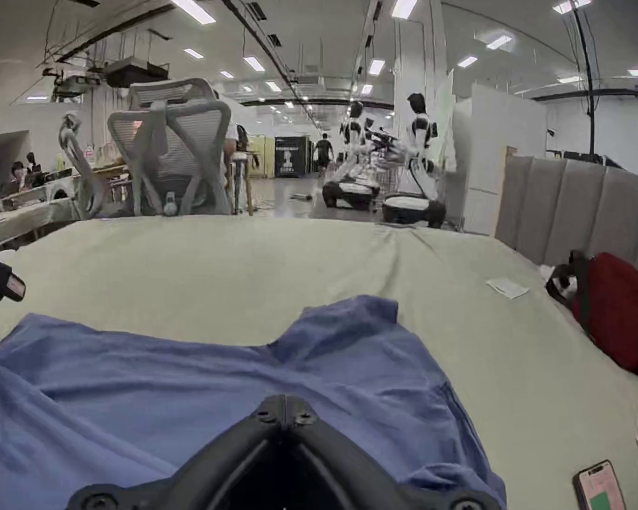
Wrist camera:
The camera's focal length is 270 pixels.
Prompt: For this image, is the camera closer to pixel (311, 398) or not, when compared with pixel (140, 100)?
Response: yes

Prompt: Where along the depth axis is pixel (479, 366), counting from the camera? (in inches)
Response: 11.4 inches

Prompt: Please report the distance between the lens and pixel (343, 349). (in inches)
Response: 11.9 inches

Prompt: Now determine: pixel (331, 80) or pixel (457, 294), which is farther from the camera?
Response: pixel (331, 80)

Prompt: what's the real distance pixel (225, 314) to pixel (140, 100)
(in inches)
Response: 36.5 inches

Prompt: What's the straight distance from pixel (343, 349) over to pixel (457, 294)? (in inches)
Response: 11.7 inches

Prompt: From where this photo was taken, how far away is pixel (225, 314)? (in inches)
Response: 14.5 inches

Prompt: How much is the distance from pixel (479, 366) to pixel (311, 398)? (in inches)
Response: 9.0 inches

